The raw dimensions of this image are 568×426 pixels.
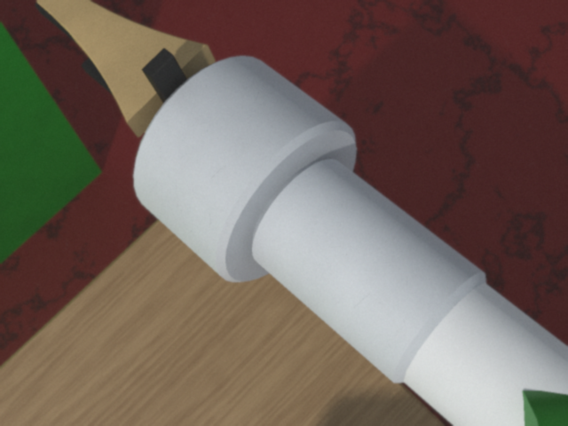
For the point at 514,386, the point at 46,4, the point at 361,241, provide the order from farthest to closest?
the point at 46,4 → the point at 361,241 → the point at 514,386

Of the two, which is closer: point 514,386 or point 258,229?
point 514,386

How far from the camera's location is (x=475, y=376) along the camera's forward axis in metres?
0.258

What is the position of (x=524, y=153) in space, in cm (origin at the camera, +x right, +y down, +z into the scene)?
(39.7, -9.9, 133.4)

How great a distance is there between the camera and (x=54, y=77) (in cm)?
135.3

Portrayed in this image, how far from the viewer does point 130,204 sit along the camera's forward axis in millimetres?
1300

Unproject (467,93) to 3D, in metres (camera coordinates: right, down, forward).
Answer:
(0.308, -0.200, 1.358)

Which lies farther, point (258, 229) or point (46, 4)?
point (46, 4)

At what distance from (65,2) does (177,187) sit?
105 millimetres

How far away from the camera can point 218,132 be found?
0.291 metres

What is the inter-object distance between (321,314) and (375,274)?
1.18 inches

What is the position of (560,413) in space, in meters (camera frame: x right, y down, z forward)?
(0.082, 0.060, 0.241)

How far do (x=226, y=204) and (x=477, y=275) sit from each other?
90mm

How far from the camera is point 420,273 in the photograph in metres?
0.271

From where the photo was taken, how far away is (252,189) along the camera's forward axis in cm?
28.3

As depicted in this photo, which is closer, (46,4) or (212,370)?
(46,4)

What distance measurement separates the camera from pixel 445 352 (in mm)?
263

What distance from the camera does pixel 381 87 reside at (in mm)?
1359

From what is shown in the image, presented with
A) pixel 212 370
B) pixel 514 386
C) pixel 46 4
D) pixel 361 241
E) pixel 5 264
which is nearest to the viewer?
pixel 514 386

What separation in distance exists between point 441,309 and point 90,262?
1.073m

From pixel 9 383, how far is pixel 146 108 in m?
0.268

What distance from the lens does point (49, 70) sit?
4.448ft
